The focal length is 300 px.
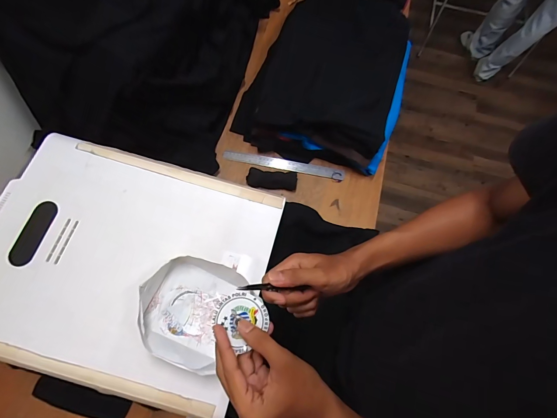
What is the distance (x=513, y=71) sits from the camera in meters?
2.021

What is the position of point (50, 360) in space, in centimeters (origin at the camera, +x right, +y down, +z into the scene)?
(-36.7, 24.3, 48.0)

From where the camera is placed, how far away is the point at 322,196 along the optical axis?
0.780 metres

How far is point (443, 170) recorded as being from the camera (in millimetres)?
1716

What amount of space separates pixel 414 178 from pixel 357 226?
1.111 m

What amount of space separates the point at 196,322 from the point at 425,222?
0.395 meters

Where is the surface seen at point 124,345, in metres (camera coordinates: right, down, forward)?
(-0.254, 0.224, 0.492)

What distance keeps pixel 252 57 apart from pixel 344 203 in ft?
1.701

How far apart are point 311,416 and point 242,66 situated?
2.702 ft

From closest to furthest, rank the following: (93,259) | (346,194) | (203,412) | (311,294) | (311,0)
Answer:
1. (311,294)
2. (203,412)
3. (93,259)
4. (346,194)
5. (311,0)

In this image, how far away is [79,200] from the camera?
0.564 metres

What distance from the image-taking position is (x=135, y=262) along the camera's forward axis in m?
0.539

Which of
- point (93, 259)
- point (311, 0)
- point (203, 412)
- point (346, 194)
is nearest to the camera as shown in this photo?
point (203, 412)

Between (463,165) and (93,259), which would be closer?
(93,259)

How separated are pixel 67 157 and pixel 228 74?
1.314 ft

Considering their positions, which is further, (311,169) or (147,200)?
(311,169)

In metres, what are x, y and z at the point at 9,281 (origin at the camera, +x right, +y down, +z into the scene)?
(-0.460, 0.124, 0.512)

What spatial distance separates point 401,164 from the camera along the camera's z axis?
1.706 meters

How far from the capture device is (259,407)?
29.6cm

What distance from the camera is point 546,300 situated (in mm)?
367

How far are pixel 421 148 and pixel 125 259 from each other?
5.613 feet

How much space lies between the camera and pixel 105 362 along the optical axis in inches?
18.99

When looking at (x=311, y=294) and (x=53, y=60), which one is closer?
(x=311, y=294)
